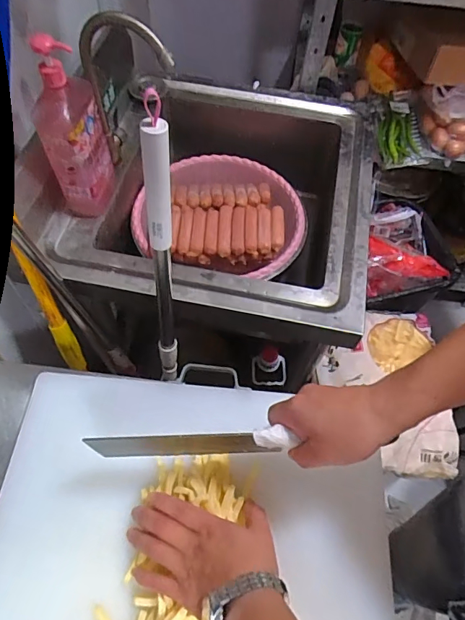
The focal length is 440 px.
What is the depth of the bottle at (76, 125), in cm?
71.2
